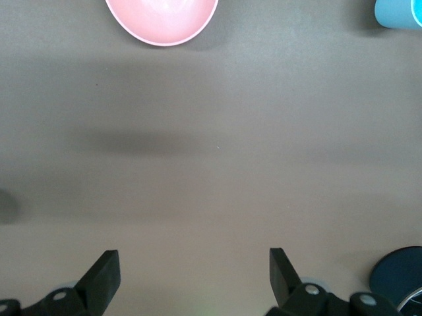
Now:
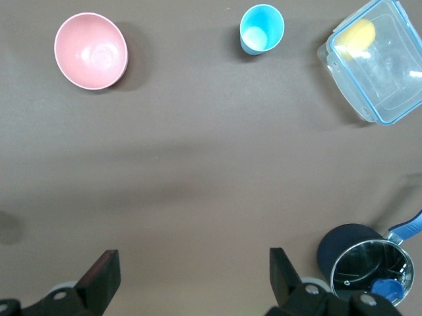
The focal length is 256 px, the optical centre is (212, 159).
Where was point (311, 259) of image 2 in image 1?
[364, 273]
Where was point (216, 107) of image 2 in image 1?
[312, 93]
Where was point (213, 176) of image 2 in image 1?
[284, 178]
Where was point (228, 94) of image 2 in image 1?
[333, 78]
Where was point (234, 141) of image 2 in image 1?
[322, 140]
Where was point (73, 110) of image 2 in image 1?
[111, 68]
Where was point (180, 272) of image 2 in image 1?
[219, 274]
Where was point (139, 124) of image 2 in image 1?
[204, 101]
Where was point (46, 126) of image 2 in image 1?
[69, 84]
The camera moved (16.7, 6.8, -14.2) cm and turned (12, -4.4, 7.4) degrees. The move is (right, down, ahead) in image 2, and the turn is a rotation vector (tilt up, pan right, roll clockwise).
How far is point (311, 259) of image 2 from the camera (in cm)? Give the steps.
In image 1: (364, 273)
Lens distortion: small
With the camera's turn undone = (364, 273) rotated by (-12, 4.4, -7.4) degrees = (433, 327)
Shift in x = 433 - 311 = 122 px
Pixels from centre = 433 - 212 = 221 px
Depth = (focal length · move right - pixels from centre · move ahead) / shift = (256 · 16.7 - 221 · (-14.2)) / 122 = (4275.2 - (-3138.2)) / 122 = 7413.4 / 122 = 60.8 cm
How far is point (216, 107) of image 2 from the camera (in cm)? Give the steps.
In image 1: (312, 93)
Lens distortion: small
With the camera's turn undone = (312, 93) rotated by (-12, 4.4, -7.4) degrees = (325, 133)
Shift in x = 325 - 216 = 109 px
Pixels from centre = 325 - 212 = 113 px
Depth = (focal length · move right - pixels from centre · move ahead) / shift = (256 · 16.7 - 113 · (-14.2)) / 109 = (4275.2 - (-1604.6)) / 109 = 5879.8 / 109 = 53.9 cm
